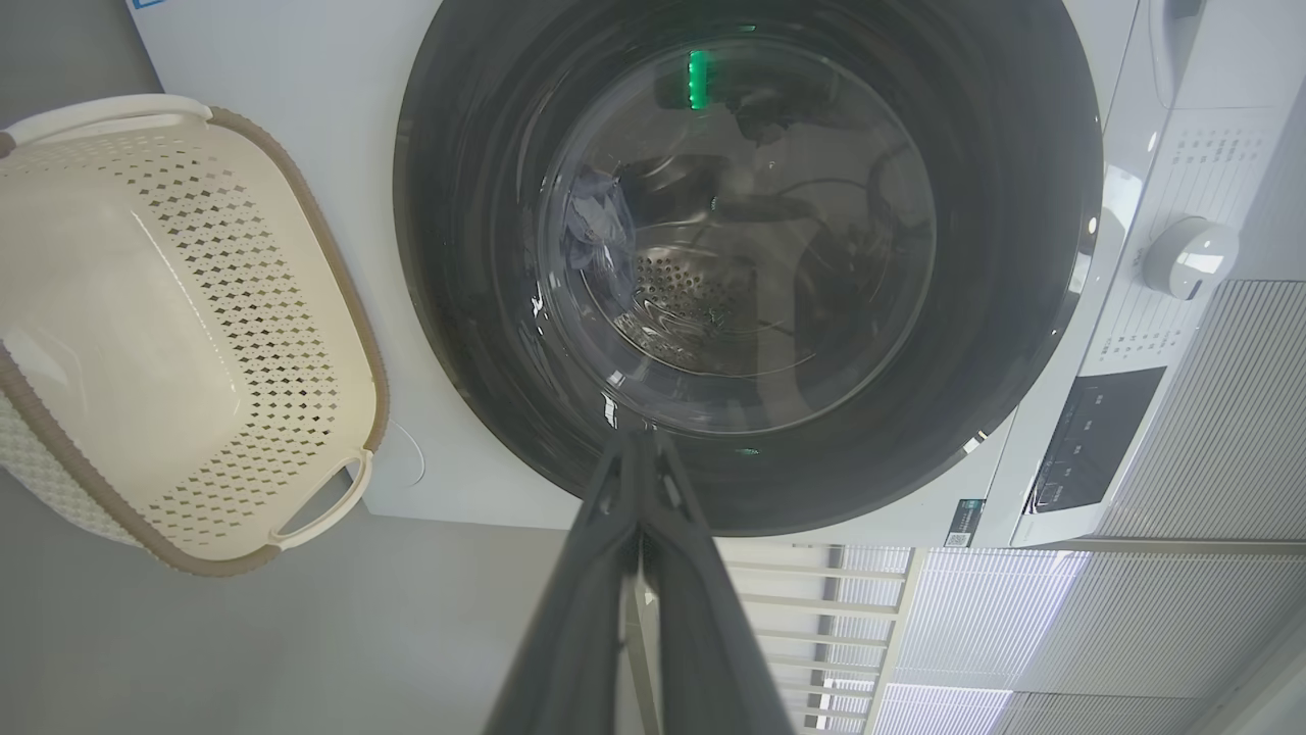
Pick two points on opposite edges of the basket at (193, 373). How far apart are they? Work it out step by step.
Real size ≈ 28.9 cm
Edge pixels: (193, 100), (193, 572)
Apparent size = 572 - 100 = 472 px
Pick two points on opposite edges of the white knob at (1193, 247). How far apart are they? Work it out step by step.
Real size ≈ 5.0 cm
Edge pixels: (1176, 297), (1204, 219)
Apparent size = √((1204 - 1176)² + (297 - 219)²) = 83 px
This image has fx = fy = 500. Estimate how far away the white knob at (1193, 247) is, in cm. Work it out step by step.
Depth = focal length · real size / apparent size = 500 · 5.0 / 83 = 30.1 cm
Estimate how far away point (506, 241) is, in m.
0.365
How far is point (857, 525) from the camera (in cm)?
46.9
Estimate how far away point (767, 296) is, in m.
0.401
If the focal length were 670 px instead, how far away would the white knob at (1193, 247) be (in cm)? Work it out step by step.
Depth = focal length · real size / apparent size = 670 · 5.0 / 83 = 40.4 cm
